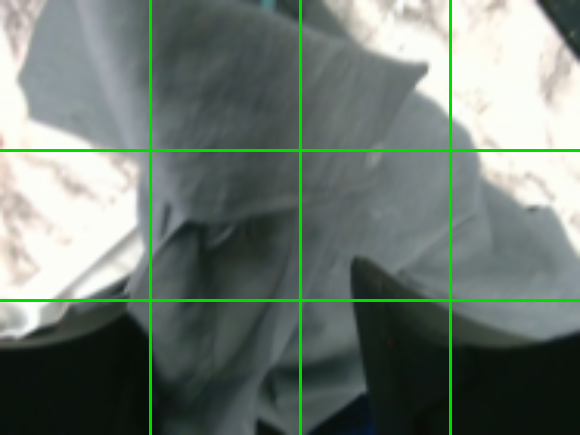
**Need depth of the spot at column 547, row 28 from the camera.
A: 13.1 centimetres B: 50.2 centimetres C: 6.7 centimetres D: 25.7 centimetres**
D

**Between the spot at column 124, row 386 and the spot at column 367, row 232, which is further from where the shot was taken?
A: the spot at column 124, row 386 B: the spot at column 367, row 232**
B

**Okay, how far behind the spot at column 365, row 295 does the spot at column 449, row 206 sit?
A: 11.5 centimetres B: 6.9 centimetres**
A

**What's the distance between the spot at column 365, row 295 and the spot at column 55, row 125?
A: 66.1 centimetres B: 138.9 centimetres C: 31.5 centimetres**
C

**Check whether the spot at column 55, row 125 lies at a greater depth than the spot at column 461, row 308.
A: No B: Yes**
B

